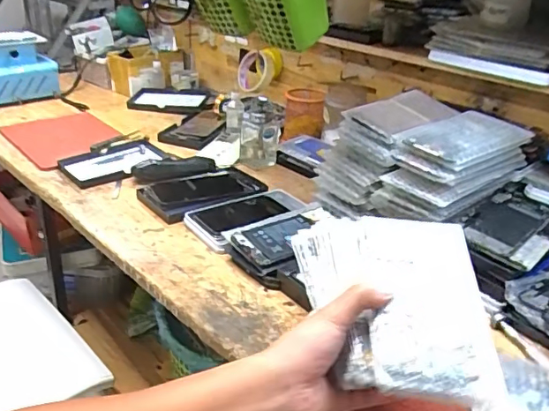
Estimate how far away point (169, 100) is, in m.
1.240
